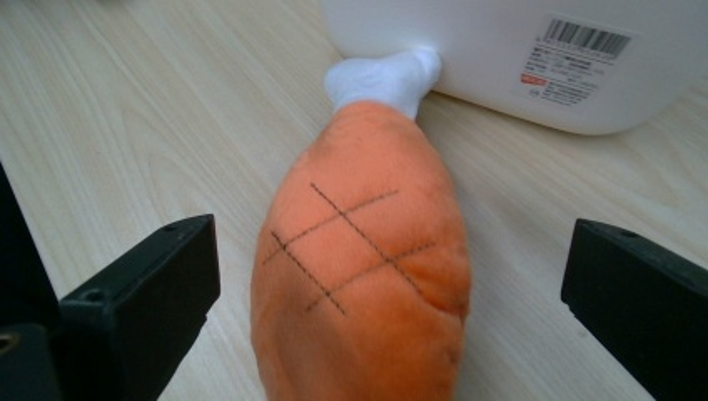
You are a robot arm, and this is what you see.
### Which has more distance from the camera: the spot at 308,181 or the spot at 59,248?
The spot at 59,248.

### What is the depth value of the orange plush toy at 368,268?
10.7cm.

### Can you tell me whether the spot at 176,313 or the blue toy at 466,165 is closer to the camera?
Not in frame.

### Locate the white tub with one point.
516,57

